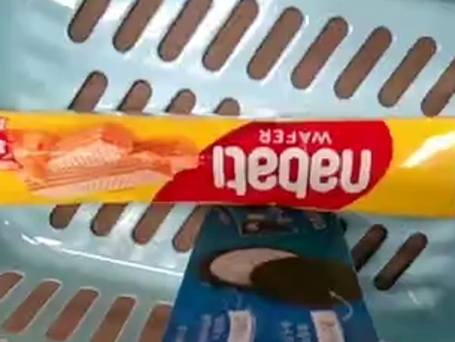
The red logo at column 291, row 168 — real length?
65 millimetres
